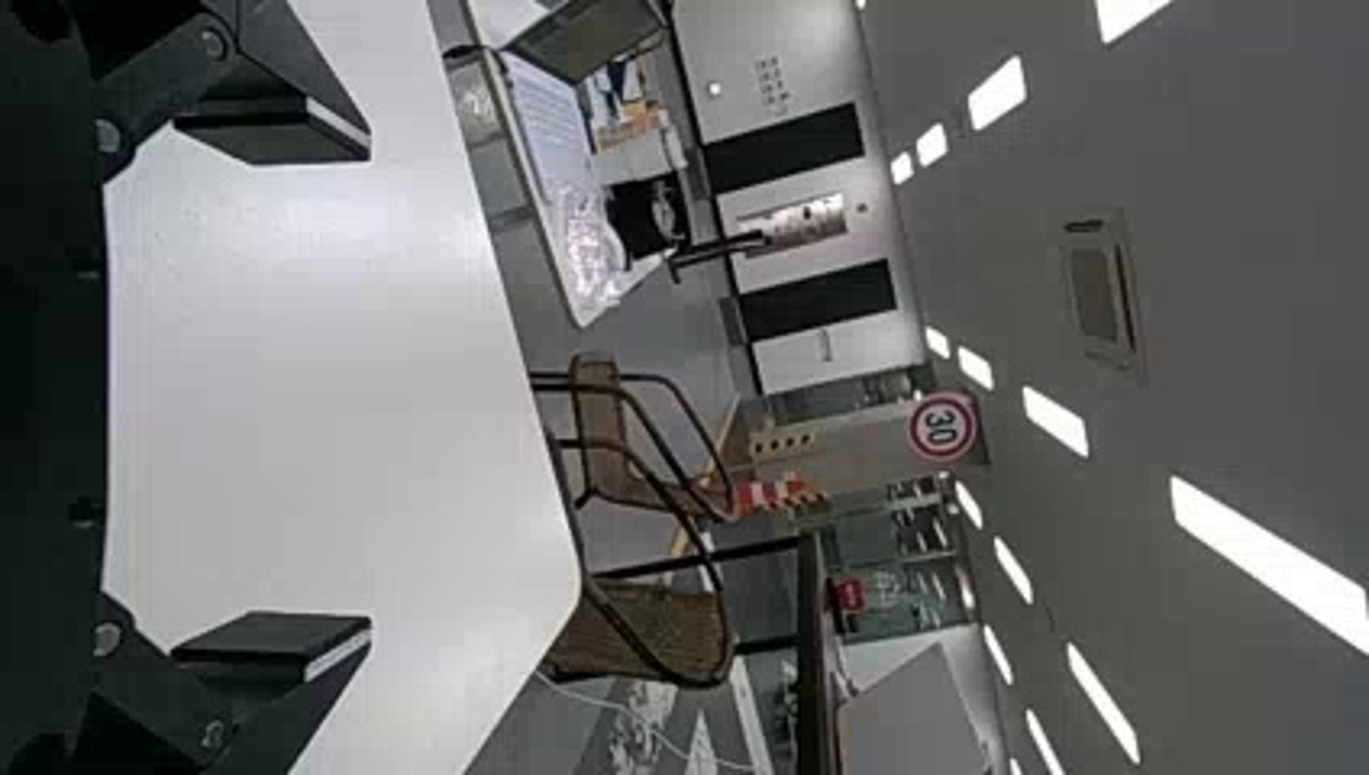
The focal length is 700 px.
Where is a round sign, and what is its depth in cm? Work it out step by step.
Location: (944, 427)
Edges: (944, 395), (944, 460)
Apparent span = 460 − 395 = 65 px
Actual span ≈ 44.5 cm
Distance = focal length × actual span ÷ apparent span = 700 × 44.5 ÷ 65 = 479.2 cm
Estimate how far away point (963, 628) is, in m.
10.282
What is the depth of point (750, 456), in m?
8.328
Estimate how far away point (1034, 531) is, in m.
6.499
